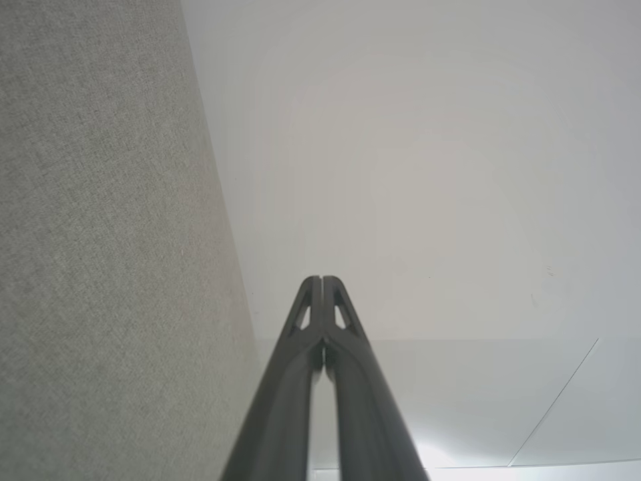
deeper of the point at 135,357 and the point at 55,107 ... The point at 135,357
deeper of the point at 151,67 and the point at 71,64 ... The point at 151,67
deeper of the point at 83,244 and the point at 157,387 ... The point at 157,387
depth to the point at 44,293 ... 15.7 centimetres
3D distance between the point at 151,67 and the point at 71,64 ... 8.8 centimetres
